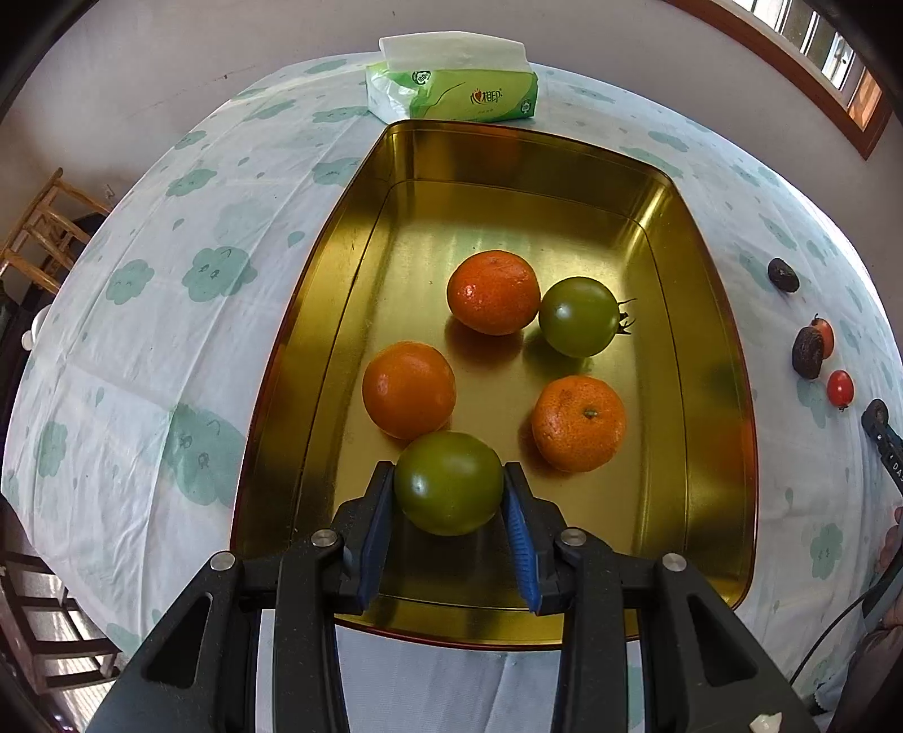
**Question:** If the gripper ignored the item closer to the image's top edge, which of the green tomato near x=450, y=479 or the orange near x=494, y=288 would it pick?
**Answer:** The green tomato.

**Question:** If rows were numbered upward starting from the bottom edge, which of the green tomato near x=450, y=479 or the orange near x=494, y=288 would be in a lower-numbered row?
**Answer:** The green tomato.

